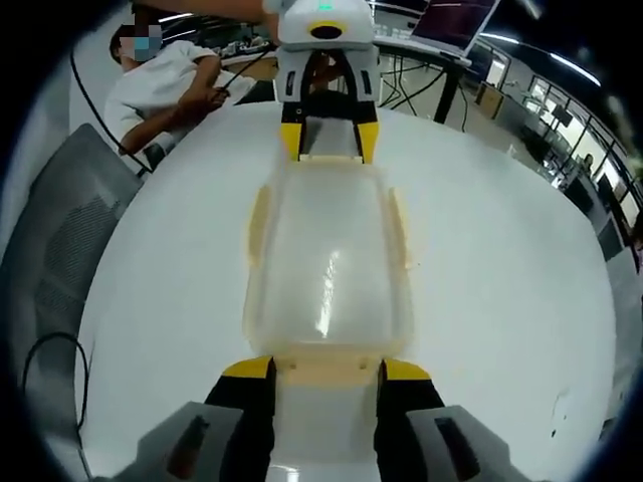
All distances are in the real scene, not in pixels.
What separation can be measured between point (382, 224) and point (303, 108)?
0.135 meters

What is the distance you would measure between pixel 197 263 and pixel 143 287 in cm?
6.6

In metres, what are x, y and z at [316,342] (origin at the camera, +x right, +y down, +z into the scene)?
(-0.004, 0.051, 0.118)

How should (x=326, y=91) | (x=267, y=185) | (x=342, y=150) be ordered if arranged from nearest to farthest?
(x=267, y=185)
(x=342, y=150)
(x=326, y=91)

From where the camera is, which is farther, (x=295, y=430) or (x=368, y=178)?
(x=368, y=178)

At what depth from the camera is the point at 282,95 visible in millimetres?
157

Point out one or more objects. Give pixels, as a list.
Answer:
- white shirt (161,81)
- grey chair (60,241)

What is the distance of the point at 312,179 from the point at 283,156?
0.068 m

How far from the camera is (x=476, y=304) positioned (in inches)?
5.50

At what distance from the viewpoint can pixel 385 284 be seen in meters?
0.141

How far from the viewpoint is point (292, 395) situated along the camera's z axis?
0.111 metres

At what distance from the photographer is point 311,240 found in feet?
0.509

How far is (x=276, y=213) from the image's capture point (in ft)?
0.550

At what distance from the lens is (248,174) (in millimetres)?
205

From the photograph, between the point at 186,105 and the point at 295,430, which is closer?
the point at 295,430

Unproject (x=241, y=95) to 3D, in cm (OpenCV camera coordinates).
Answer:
(-29.0, -57.3, 54.7)

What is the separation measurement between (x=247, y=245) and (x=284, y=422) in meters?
0.128

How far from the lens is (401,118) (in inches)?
11.27
